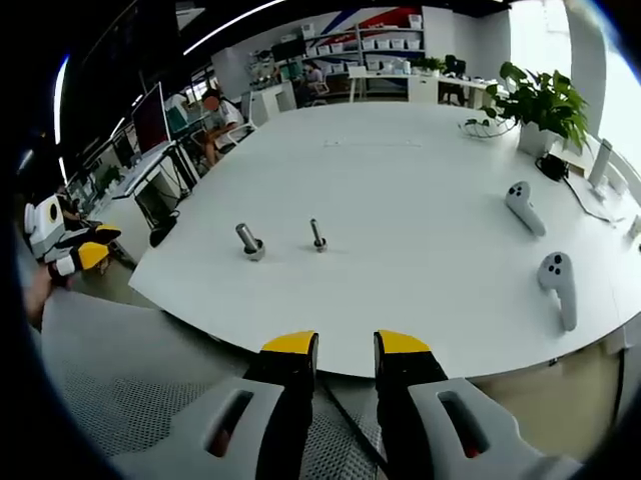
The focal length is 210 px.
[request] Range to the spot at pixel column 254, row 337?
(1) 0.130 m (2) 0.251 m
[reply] 2
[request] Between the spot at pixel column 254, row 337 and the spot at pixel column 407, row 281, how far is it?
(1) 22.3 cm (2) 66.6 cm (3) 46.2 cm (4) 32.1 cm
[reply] 1
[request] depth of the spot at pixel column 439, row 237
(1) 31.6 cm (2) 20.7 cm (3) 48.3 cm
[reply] 1
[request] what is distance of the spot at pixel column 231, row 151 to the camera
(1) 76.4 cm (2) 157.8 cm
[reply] 1
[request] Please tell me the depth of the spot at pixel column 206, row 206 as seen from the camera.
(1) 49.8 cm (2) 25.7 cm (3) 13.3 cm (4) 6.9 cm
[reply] 1
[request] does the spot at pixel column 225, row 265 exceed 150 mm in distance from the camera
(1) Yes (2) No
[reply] 1
